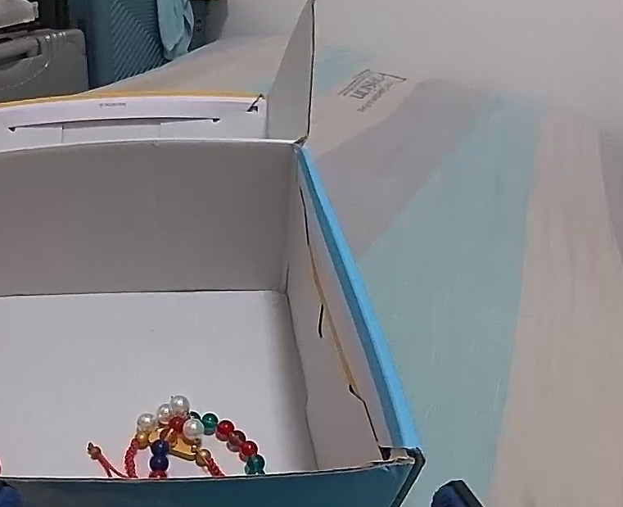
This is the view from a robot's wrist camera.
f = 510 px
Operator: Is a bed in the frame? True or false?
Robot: true
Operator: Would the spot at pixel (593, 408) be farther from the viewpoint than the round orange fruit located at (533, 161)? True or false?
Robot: There isn't a round orange fruit in this view.
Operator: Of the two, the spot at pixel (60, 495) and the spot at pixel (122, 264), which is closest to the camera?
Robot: The spot at pixel (60, 495) is closer.
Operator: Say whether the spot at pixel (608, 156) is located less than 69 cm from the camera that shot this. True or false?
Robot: false
